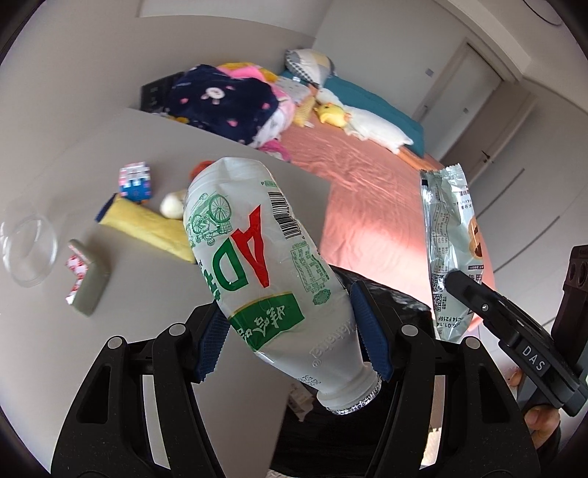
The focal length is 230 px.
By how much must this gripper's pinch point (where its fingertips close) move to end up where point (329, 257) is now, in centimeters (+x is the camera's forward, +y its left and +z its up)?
(84.1, -14.6, -7.2)

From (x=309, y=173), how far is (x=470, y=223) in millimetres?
317

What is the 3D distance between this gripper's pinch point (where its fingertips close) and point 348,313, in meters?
0.039

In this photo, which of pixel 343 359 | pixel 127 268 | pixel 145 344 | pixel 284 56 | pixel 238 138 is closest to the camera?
pixel 145 344

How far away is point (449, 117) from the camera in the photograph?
292.3 cm

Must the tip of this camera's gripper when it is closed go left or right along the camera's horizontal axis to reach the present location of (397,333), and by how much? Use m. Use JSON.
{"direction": "right", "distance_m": 0.038}

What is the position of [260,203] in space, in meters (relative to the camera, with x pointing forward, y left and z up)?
(0.107, 0.017, 0.014)

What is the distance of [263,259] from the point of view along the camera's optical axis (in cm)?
9.7

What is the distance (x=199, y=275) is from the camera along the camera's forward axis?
22.6cm

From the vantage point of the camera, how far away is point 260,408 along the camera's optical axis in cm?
16.6

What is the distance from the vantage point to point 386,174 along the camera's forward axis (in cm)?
119.6

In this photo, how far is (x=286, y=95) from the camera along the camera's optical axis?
0.821 metres

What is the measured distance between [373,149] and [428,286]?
0.905 m

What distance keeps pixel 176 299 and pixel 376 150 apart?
1.469 meters

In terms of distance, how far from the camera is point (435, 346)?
0.067m

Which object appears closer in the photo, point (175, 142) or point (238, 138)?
point (175, 142)

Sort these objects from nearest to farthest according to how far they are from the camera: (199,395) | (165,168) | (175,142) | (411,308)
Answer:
(199,395) → (165,168) → (175,142) → (411,308)

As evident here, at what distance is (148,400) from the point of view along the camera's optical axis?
0.128 meters

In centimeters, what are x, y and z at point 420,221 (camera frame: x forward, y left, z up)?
(103.5, -63.8, 5.5)

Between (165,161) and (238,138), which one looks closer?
(165,161)

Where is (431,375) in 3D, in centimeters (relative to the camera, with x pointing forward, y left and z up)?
(4.9, -4.1, -4.4)

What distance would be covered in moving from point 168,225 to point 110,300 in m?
0.108

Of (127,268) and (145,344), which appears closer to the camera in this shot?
(145,344)

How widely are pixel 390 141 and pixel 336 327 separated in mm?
1607

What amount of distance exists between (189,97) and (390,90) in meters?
2.714

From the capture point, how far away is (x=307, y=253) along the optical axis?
11.1 cm

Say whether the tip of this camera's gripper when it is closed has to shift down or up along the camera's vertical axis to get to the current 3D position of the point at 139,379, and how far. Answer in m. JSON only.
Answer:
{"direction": "down", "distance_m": 0.020}
